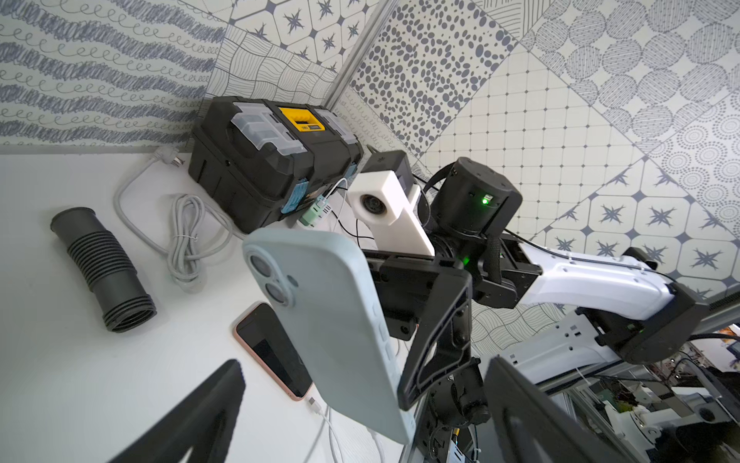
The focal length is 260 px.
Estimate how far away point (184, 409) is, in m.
0.07
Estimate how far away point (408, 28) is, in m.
0.73
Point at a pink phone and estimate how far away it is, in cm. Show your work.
Location: (260, 335)
Edge pixels: (246, 315), (310, 386)
Apparent size = √((310 − 246)² + (386 − 315)²) = 96 px
Real size ≈ 14.8 cm
Distance = focal length × real size ÷ apparent size = 260 × 14.8 ÷ 96 = 40.1 cm
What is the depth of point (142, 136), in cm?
52.3
